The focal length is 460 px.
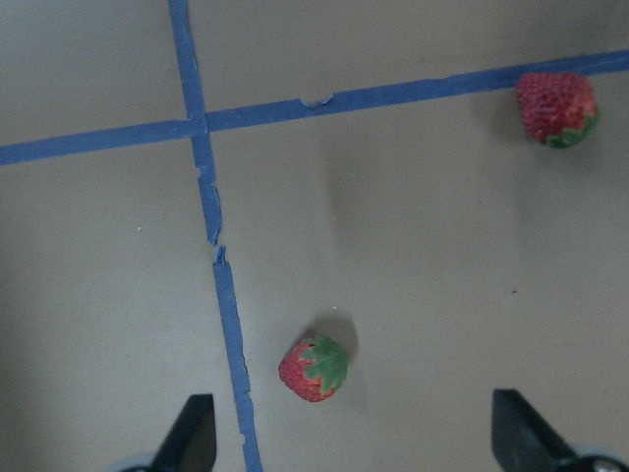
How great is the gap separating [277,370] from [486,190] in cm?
14.6

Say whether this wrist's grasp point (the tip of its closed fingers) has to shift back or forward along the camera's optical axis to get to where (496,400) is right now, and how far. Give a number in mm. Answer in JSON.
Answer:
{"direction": "back", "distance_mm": 19}

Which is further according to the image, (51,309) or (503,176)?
(51,309)

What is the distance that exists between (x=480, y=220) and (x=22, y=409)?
0.906 ft

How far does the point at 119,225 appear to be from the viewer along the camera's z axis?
0.242m

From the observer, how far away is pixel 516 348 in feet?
0.795

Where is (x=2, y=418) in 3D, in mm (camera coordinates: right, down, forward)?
(-181, 105, 262)

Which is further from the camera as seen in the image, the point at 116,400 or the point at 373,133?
the point at 116,400

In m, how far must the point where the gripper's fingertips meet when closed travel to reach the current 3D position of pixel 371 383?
0.093

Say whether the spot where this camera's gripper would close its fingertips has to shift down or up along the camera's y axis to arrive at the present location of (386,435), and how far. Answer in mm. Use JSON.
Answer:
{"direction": "down", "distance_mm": 52}

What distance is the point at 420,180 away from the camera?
0.760 ft

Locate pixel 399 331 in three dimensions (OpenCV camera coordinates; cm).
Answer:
(4.5, 5.0, 24.4)

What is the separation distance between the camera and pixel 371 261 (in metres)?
0.239

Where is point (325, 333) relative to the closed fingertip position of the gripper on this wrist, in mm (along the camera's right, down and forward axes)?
(-7, -6, 86)

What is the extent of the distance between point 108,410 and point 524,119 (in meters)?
0.268

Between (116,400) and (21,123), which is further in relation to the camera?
(116,400)

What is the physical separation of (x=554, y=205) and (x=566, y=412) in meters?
0.113

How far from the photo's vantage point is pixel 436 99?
22.6 cm

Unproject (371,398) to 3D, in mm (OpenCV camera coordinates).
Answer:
(30, 88, 250)

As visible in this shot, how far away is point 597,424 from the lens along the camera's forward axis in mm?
247

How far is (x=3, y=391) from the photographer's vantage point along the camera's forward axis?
260mm

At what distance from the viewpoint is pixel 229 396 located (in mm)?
254

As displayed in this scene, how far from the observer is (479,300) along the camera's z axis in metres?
0.239

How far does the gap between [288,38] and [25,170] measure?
0.154 metres

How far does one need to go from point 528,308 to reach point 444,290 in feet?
0.146
